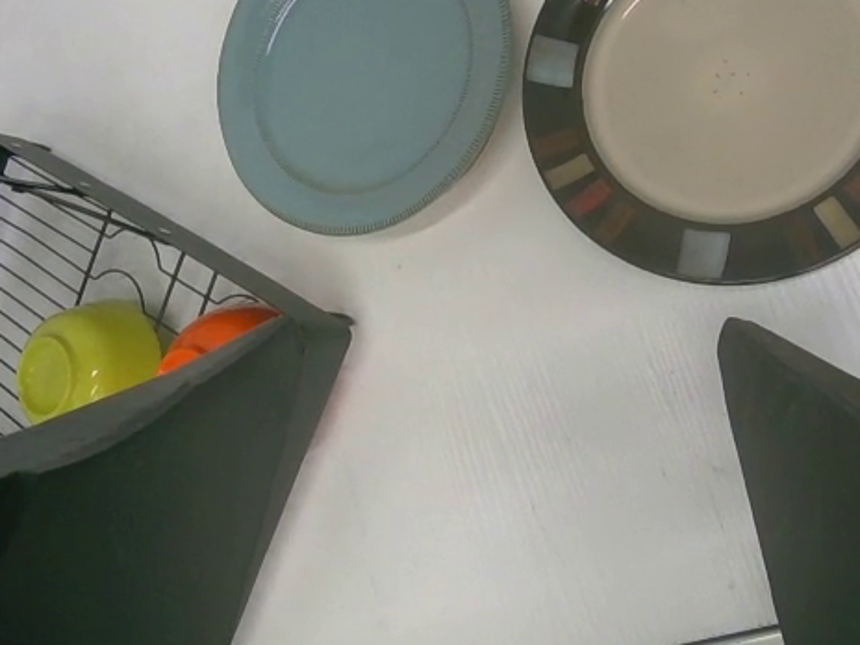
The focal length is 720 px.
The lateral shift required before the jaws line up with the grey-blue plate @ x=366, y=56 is four inches to the left.
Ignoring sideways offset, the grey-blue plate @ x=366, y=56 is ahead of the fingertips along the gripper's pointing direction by thirteen inches.
